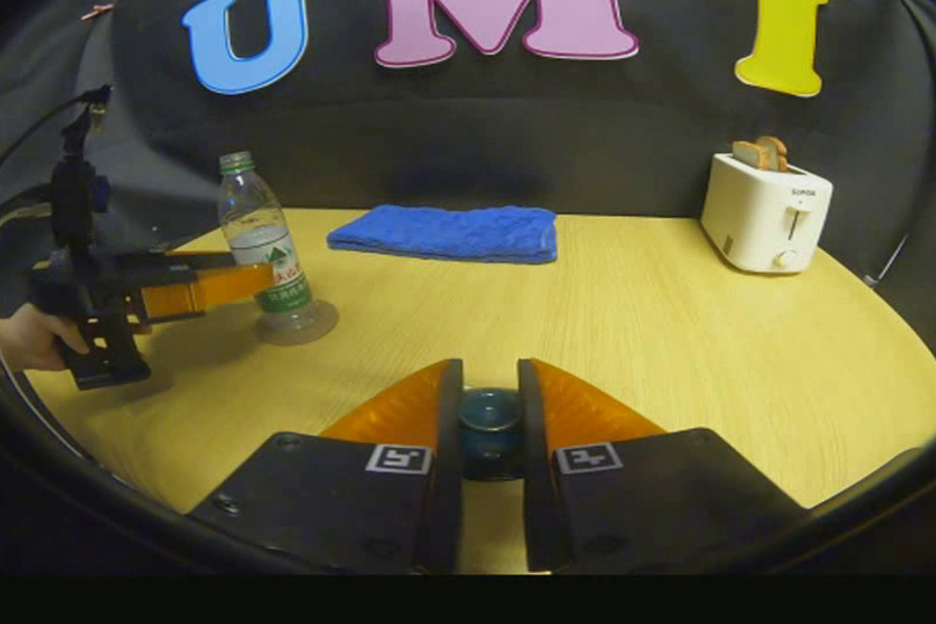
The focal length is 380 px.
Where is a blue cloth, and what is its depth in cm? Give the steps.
Pixel: (503, 236)
Opposite edges: (332, 233), (555, 235)
Span in pixels = sqrt((555 - 332)^2 + (235 - 233)^2) = 223 px
True span: about 33.8 cm
Distance = focal length * true span / span in pixels = 380 * 33.8 / 223 = 57.6 cm
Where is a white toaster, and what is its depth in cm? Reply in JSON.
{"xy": [767, 204], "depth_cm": 37.3}
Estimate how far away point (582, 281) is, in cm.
45.6
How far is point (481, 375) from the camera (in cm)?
31.1
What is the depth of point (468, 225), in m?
0.59
